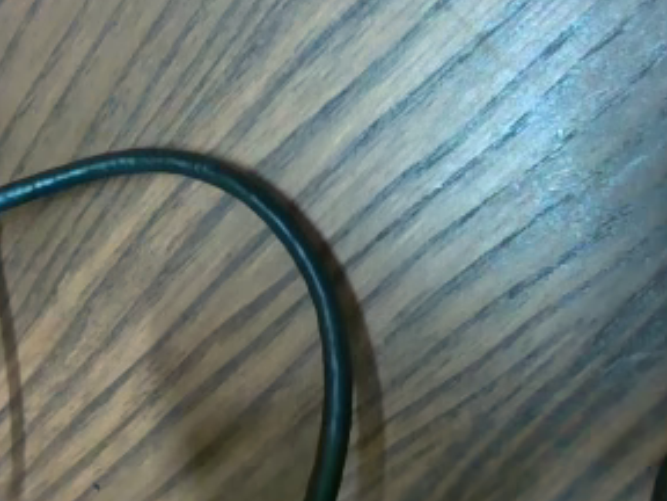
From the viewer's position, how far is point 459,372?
0.124 meters

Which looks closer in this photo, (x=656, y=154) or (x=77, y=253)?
(x=656, y=154)

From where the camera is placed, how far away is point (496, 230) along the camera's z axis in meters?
0.119

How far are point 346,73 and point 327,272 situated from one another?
0.111 feet

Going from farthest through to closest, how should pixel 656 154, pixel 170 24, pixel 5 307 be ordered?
pixel 5 307 → pixel 170 24 → pixel 656 154

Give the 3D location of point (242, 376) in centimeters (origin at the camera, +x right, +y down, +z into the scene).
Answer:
(-1.7, 2.3, 14.0)

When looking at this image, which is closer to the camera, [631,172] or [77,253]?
[631,172]

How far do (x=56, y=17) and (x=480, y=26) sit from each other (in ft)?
0.283

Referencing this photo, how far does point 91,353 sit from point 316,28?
80mm

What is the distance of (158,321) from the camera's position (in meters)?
0.146

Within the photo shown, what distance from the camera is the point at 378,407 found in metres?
0.130

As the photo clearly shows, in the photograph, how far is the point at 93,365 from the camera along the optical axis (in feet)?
0.502

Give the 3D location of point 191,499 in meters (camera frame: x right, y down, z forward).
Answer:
(-0.028, 0.048, 0.147)

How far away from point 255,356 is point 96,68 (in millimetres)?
65

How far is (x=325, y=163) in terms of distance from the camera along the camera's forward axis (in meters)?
0.129

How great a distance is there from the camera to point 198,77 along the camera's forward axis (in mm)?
137

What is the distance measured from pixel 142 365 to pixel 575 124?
3.60 inches

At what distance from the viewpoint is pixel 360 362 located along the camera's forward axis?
0.429 ft

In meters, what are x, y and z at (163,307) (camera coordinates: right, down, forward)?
(-0.033, 0.011, 0.145)

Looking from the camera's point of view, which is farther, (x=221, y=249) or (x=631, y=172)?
(x=221, y=249)

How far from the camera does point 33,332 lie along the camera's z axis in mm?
158

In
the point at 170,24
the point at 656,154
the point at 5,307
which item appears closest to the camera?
the point at 656,154

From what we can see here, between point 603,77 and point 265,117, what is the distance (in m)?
0.056
